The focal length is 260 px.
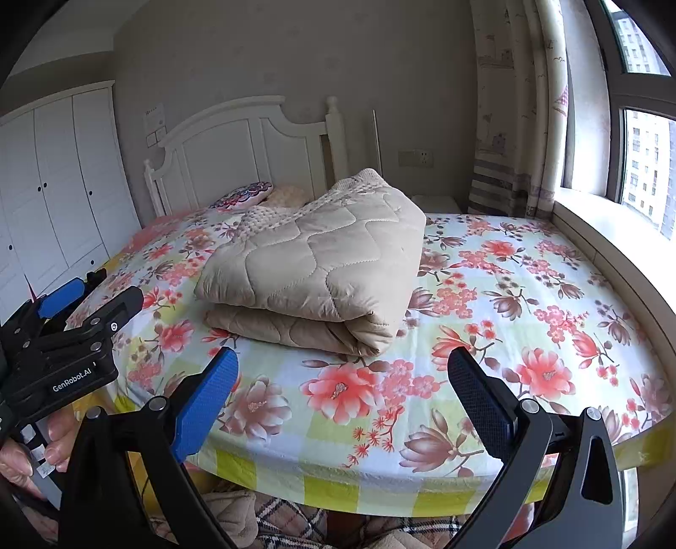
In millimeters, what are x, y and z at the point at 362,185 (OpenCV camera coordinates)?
(40, -155, 414)

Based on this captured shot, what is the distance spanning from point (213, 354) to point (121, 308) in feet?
0.73

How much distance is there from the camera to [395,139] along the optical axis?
3.734 feet

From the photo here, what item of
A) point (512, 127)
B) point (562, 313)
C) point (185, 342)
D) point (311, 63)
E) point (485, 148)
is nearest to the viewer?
point (562, 313)

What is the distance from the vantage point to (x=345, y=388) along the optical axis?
0.26 m

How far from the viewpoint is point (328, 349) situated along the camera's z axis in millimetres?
290

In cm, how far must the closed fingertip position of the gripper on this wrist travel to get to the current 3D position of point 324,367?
17.2

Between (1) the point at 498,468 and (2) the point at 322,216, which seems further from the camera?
(2) the point at 322,216

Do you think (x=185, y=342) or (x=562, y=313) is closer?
(x=562, y=313)

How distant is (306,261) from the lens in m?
0.27

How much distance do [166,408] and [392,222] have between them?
1.045 ft

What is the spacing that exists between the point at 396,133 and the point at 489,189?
0.54m

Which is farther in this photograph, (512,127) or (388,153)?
(388,153)

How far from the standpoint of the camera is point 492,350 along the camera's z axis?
0.867 feet

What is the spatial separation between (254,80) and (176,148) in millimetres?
719

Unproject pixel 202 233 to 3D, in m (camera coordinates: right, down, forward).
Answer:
(-0.346, -0.115, 0.595)

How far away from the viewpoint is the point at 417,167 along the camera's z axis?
1184mm

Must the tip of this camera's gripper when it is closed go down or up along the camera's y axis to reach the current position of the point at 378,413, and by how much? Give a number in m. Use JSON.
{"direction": "down", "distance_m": 0.095}

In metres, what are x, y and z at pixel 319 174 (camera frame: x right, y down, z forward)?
(-0.099, -0.548, 1.294)

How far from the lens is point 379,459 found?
189 mm

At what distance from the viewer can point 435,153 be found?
112.5 cm

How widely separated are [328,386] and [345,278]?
0.12m

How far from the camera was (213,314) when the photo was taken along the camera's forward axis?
35.7 cm

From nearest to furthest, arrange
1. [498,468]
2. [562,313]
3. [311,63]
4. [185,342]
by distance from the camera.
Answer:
[498,468] → [562,313] → [185,342] → [311,63]

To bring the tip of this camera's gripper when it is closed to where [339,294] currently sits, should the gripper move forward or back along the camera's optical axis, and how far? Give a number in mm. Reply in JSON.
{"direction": "forward", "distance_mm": 118}

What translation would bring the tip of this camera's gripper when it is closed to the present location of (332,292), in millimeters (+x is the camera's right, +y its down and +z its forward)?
(-7, -24, 120)

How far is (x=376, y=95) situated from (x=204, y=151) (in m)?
1.07
